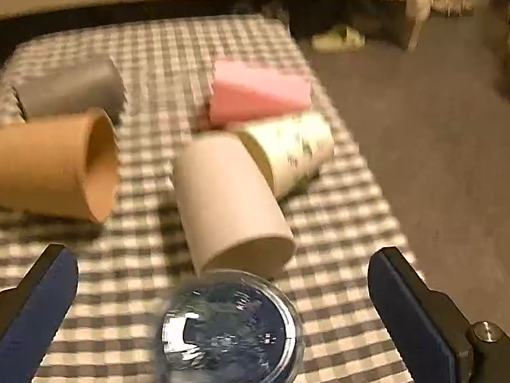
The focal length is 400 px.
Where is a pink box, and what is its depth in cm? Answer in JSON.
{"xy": [259, 94], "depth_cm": 36.5}
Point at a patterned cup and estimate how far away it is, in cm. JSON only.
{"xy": [292, 145], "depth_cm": 30.7}
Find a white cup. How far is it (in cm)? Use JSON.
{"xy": [229, 209], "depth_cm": 25.0}
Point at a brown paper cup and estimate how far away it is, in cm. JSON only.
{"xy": [53, 170], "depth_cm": 26.4}
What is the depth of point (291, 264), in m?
0.294
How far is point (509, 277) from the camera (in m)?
0.783
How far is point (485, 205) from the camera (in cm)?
95.4
